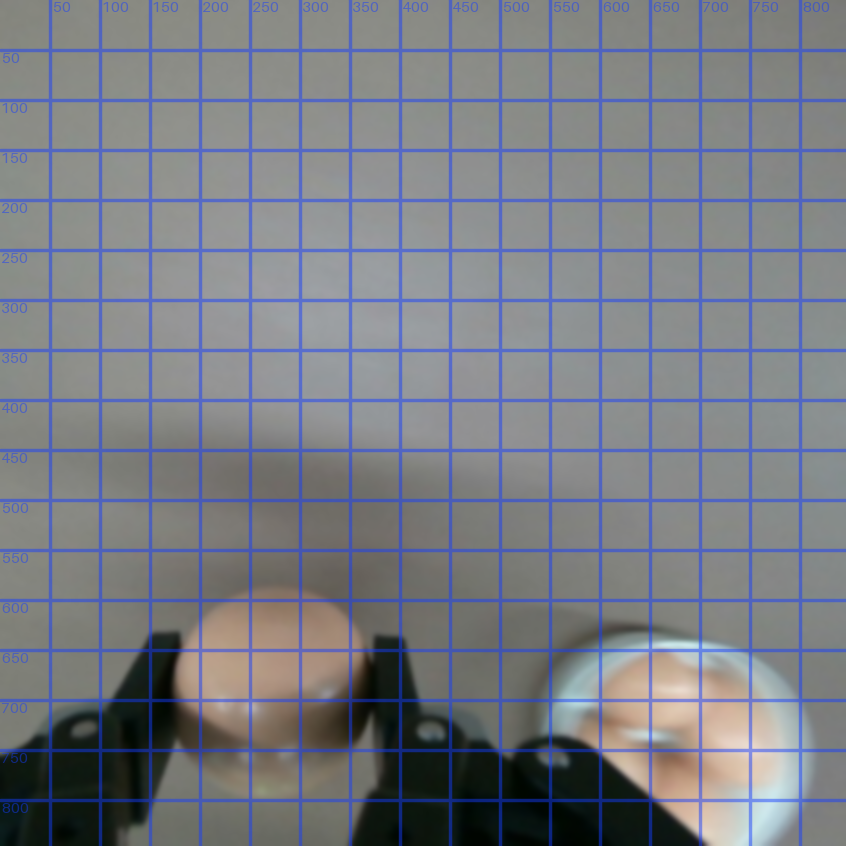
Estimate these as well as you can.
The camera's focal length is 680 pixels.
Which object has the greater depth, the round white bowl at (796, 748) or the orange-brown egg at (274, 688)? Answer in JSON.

{"result": "round white bowl"}

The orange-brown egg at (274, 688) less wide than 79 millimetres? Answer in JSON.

{"result": true}

